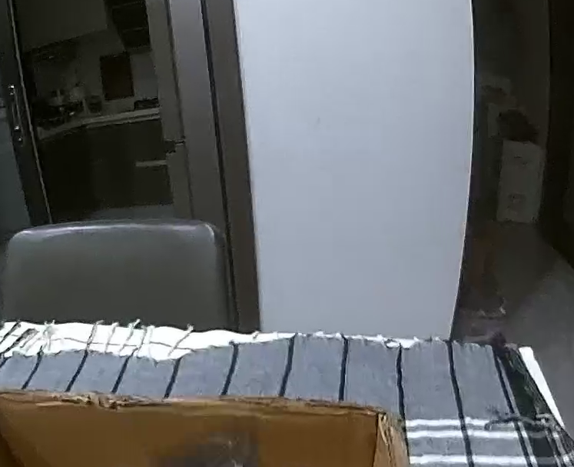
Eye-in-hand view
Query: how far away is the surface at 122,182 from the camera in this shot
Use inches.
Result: 135.1
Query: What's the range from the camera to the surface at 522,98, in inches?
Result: 119.6
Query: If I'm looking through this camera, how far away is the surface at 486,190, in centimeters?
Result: 319.8
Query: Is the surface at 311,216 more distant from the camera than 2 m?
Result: nope
